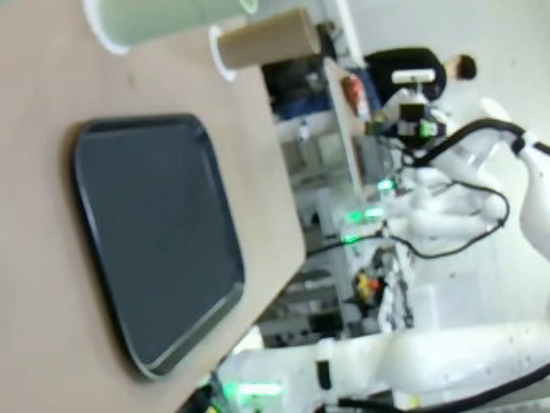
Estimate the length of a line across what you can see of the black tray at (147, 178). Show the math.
Real size ≈ 26.1 cm
Opposite edges: (130, 118), (192, 347)
Size in pixels = sqrt((192 - 130)^2 + (347 - 118)^2) = 237 px
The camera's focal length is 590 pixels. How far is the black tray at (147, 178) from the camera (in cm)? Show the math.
Distance = focal length * real size / size in pixels = 590 * 26.1 / 237 = 65.0 cm
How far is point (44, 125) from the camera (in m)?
0.489
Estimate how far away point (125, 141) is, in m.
0.611
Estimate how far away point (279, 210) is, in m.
1.106
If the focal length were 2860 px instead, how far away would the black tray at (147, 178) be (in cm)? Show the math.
Distance = focal length * real size / size in pixels = 2860 * 26.1 / 237 = 315.0 cm
